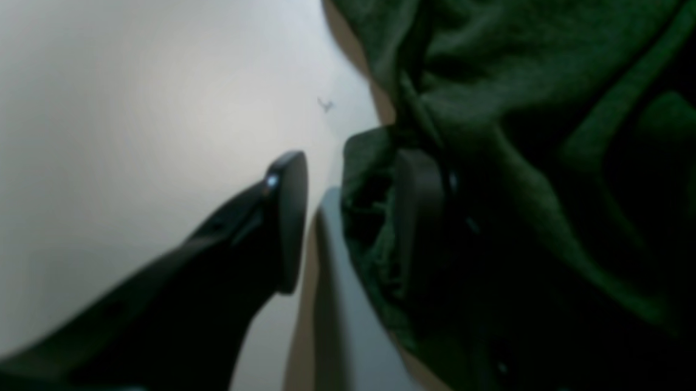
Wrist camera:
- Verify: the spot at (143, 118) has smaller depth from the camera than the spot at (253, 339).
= No
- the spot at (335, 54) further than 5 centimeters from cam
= Yes
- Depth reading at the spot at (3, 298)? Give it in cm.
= 14.1
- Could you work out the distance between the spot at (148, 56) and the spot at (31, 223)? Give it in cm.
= 8.8
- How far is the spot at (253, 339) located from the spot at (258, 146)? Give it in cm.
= 7.1
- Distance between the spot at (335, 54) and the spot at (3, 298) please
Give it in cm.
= 17.1
